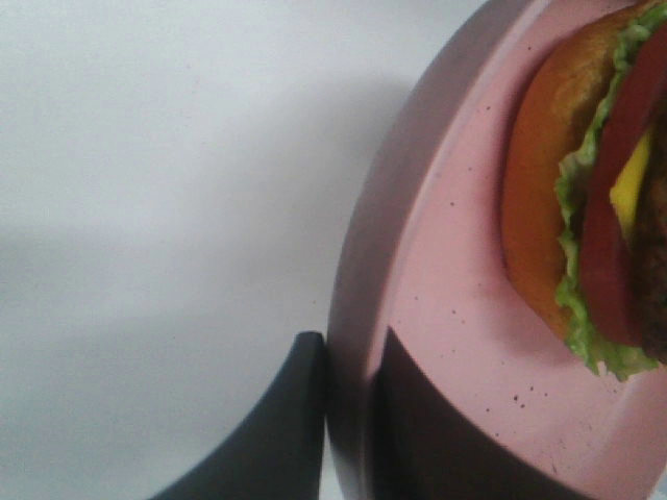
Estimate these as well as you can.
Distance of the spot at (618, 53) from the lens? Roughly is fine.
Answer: 12 cm
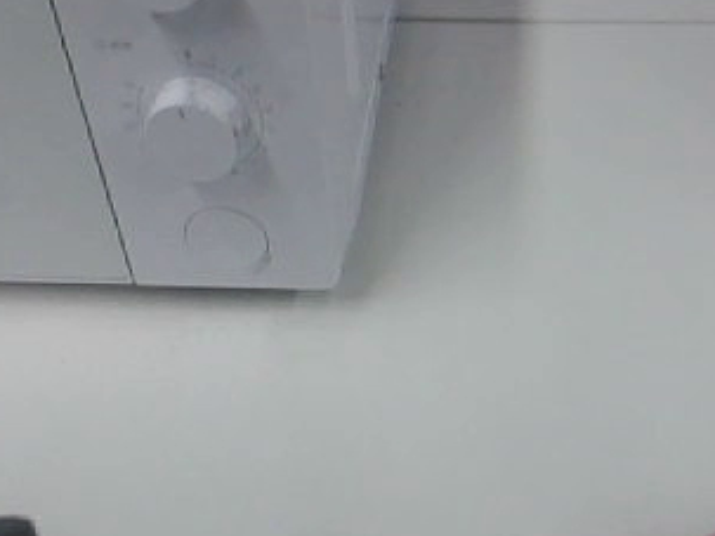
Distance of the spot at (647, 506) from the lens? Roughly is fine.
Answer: 44 cm
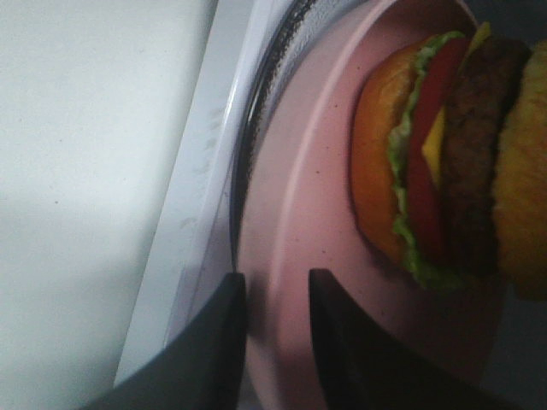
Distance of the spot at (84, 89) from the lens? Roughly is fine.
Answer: 16 cm
